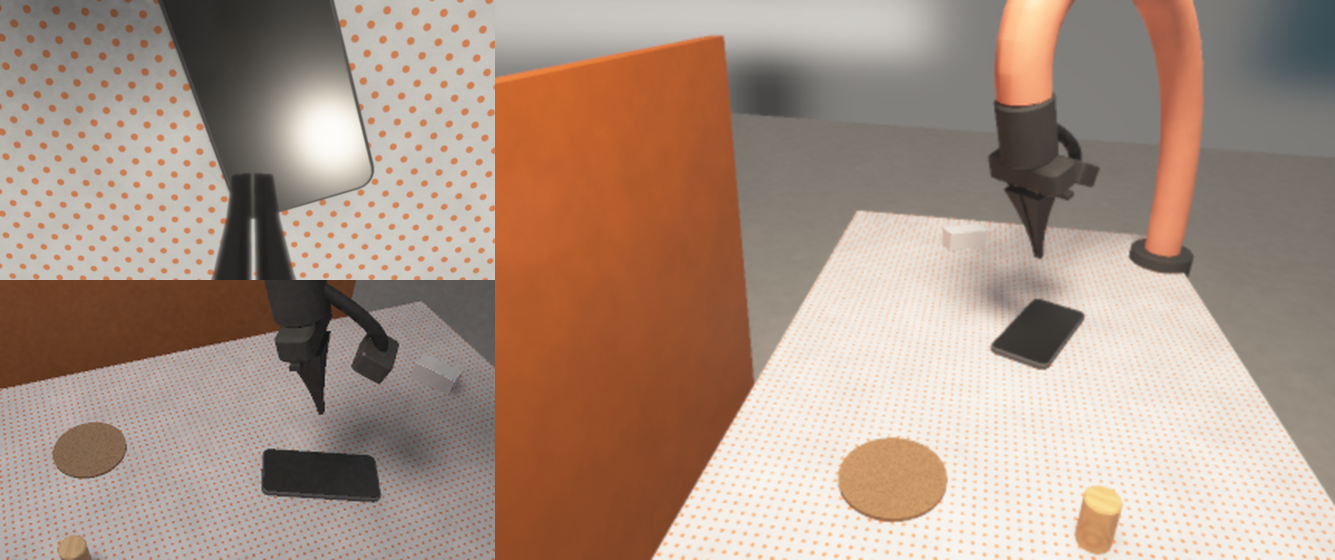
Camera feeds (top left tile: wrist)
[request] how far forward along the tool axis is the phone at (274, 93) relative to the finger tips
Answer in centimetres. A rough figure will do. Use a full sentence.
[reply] The phone at (274, 93) lies ahead of the gripper tips, along the gripper axis, by 9 centimetres.
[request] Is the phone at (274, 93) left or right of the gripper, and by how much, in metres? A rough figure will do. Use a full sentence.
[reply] The lateral shift required before the jaws line up with the phone at (274, 93) is 0.01 metres right.
